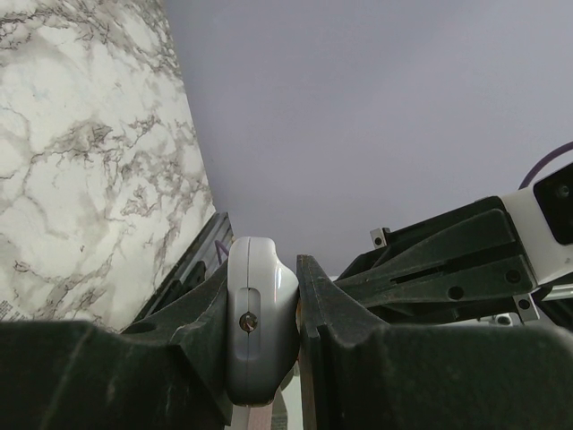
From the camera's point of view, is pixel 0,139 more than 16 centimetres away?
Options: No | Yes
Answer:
Yes
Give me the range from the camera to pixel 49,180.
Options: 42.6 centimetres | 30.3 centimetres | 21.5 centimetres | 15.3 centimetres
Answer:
30.3 centimetres
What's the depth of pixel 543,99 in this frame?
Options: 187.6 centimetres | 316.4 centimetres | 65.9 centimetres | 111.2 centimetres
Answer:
65.9 centimetres
